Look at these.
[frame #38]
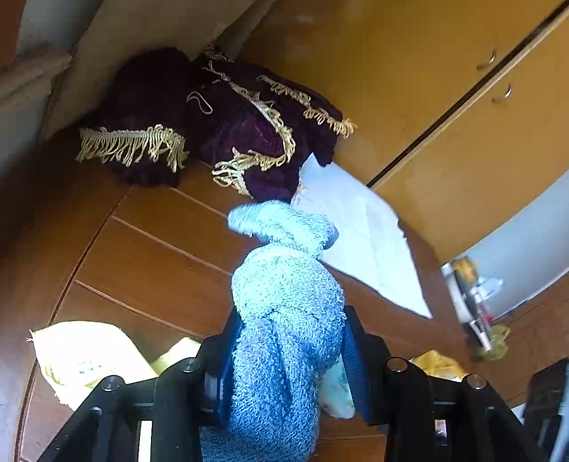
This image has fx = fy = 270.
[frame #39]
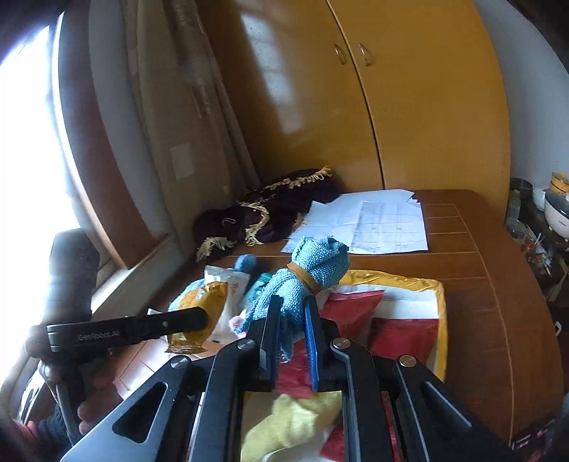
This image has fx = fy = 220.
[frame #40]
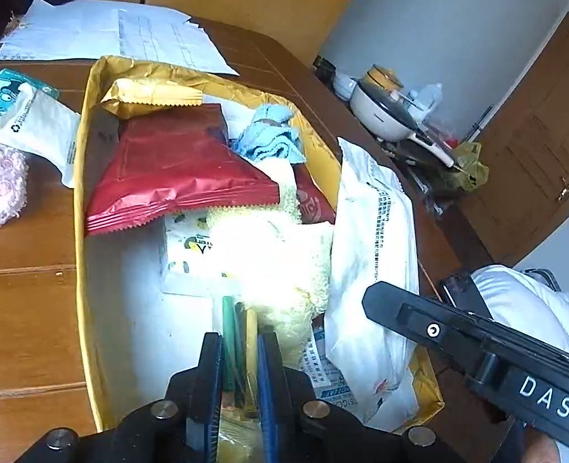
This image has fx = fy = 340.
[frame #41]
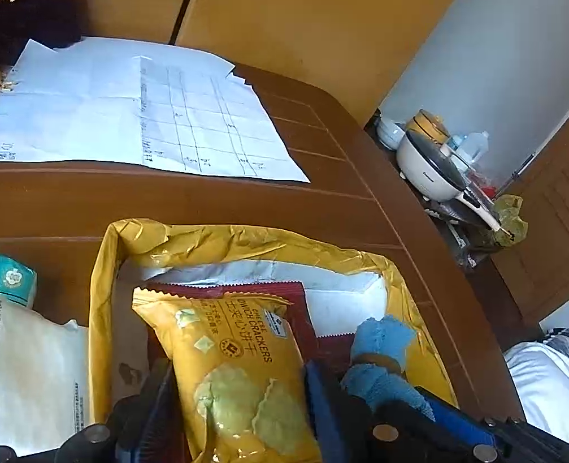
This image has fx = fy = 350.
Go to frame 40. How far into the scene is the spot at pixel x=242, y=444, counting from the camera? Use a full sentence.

From the lens, the spot at pixel x=242, y=444 is about 111 millimetres away.

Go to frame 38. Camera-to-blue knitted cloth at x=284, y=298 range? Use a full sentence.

The blue knitted cloth at x=284, y=298 is at a depth of 110 millimetres.

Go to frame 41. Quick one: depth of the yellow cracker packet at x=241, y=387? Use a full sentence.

The camera sees the yellow cracker packet at x=241, y=387 at a depth of 95 millimetres.

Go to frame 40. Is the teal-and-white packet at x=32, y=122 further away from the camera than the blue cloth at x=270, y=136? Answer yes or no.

no

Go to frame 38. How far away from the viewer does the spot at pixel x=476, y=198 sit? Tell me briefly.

The spot at pixel x=476, y=198 sits 573 millimetres from the camera.

